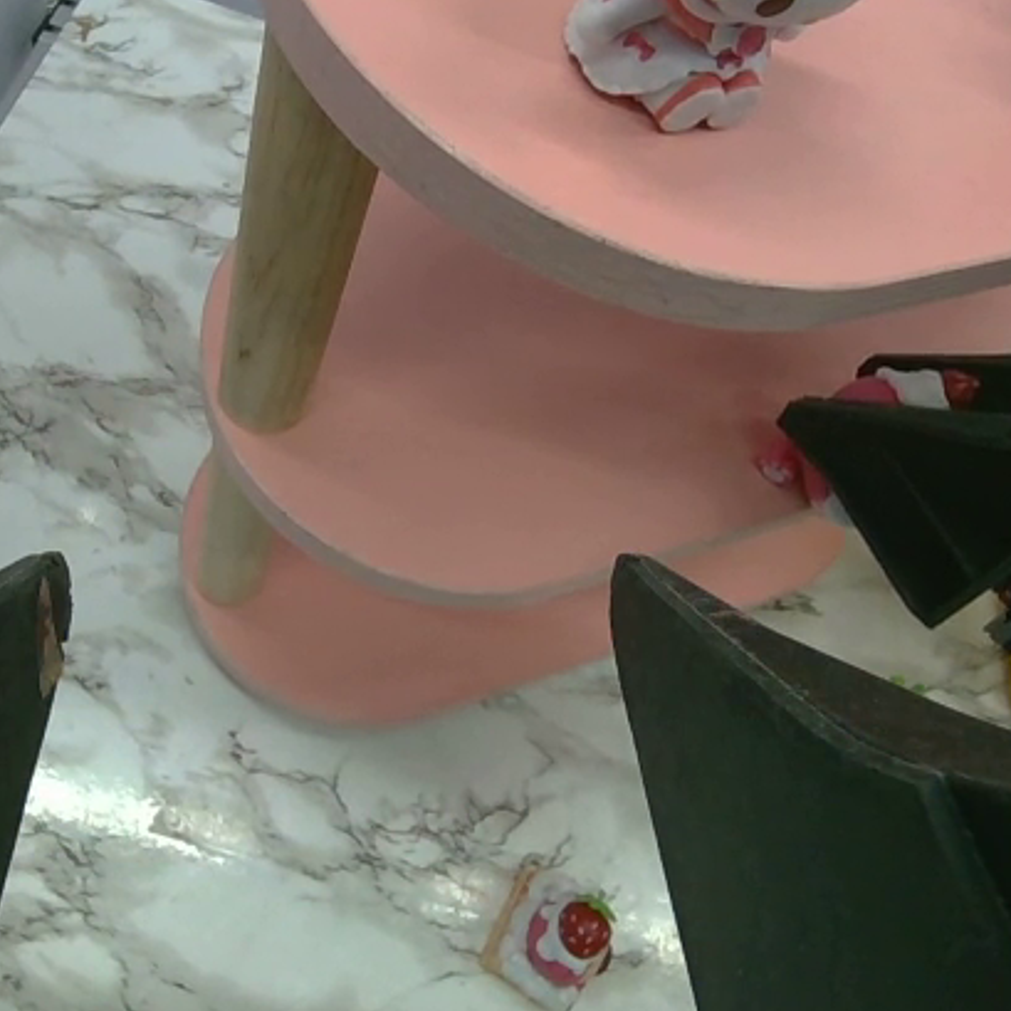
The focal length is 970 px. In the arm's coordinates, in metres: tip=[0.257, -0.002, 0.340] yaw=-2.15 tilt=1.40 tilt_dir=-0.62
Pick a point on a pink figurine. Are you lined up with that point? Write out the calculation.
Pink figurine: pixel (784, 465)
Going straight down, the gripper lands at: (201, 858)
Gap right in the image ≈ 0.183 m
Gap up in the image ≈ 0.110 m
Image right, in the arm's axes = (cos(yaw), sin(yaw)) = (cos(-2.15), sin(-2.15)) = (-0.547, -0.837)
Image up, in the arm's axes = (-sin(yaw), cos(yaw)) = (0.837, -0.547)
Move = gap right · image right + gap up · image up = 0.183 · (-0.547, -0.837) + 0.110 · (0.837, -0.547) = (-0.008, -0.213) m
Goal = tip + move = (0.257, -0.002) + (-0.008, -0.213) = (0.249, -0.215) m
Distance to move = √((-0.008)² + (-0.213)²) = 0.213 m
Lined up (within 0.02 m)? 0.213 ≥ 0.02, so no
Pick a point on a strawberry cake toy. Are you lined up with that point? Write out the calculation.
Strawberry cake toy: pixel (549, 943)
Going straight down, the gripper lands at: (201, 858)
Gap right in the image ≈ 0.141 m
Gap up in the image ≈ -0.035 m
Image right, in the arm's axes = (cos(yaw), sin(yaw)) = (cos(-2.15), sin(-2.15)) = (-0.547, -0.837)
Image up, in the arm's axes = (-sin(yaw), cos(yaw)) = (0.837, -0.547)
Move = gap right · image right + gap up · image up = 0.141 · (-0.547, -0.837) + (-0.035) · (0.837, -0.547) = (-0.106, -0.099) m
Goal = tip + move = (0.257, -0.002) + (-0.106, -0.099) = (0.151, -0.101) m
Distance to move = √((-0.106)² + (-0.099)²) = 0.145 m
Lined up (within 0.02 m)? 0.145 ≥ 0.02, so no
